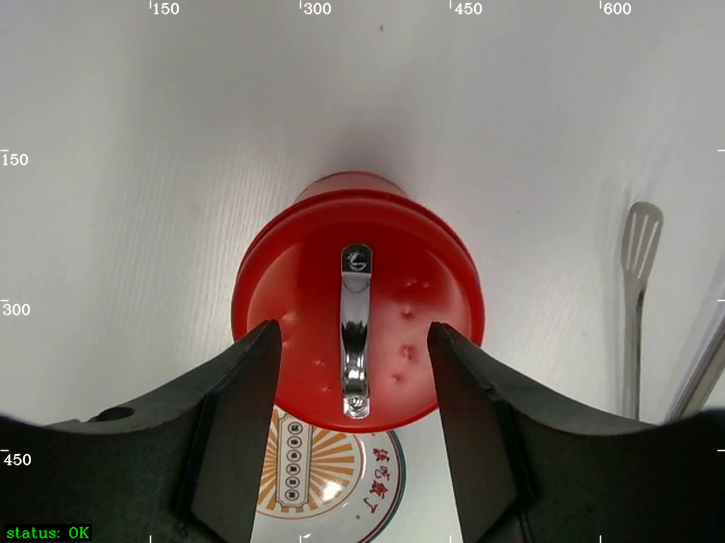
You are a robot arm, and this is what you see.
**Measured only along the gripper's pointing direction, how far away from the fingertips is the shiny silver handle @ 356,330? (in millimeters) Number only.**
12

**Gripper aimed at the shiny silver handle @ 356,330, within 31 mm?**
Yes.

